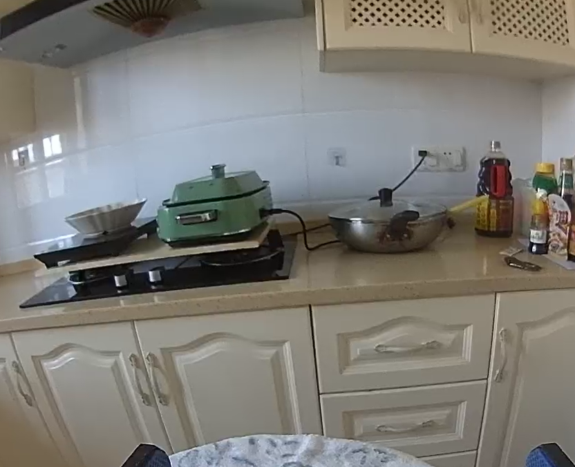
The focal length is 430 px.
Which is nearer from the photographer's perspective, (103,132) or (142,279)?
(142,279)

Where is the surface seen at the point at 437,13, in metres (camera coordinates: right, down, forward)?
(0.342, -0.570, 0.924)

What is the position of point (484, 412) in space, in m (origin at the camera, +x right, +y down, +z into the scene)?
(0.459, 0.407, 0.859)

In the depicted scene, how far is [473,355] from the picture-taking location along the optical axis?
2.725 ft

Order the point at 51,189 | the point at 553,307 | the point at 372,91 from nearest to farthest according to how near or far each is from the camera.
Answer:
the point at 553,307 < the point at 372,91 < the point at 51,189

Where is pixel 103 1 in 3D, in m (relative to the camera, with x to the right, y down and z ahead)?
(-0.450, -0.577, 0.853)

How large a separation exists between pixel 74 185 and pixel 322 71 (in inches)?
36.09

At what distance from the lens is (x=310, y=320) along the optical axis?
33.06 inches

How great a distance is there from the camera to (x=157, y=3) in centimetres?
97.1

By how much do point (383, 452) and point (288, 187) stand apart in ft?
3.22

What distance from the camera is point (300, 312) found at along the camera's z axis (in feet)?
2.75

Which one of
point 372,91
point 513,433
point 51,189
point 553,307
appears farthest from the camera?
point 51,189

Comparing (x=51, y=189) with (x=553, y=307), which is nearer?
(x=553, y=307)

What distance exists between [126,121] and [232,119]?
0.37 m

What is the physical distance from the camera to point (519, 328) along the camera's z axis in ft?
2.66

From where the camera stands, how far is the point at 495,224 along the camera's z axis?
110.7 centimetres

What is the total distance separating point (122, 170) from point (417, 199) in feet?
3.18

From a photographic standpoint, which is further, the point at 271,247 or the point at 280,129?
the point at 280,129

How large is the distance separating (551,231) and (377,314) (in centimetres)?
49.9

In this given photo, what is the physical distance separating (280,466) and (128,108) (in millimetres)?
1247

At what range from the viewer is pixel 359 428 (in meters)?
0.89

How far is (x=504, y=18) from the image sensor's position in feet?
2.98

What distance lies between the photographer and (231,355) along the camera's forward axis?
869mm
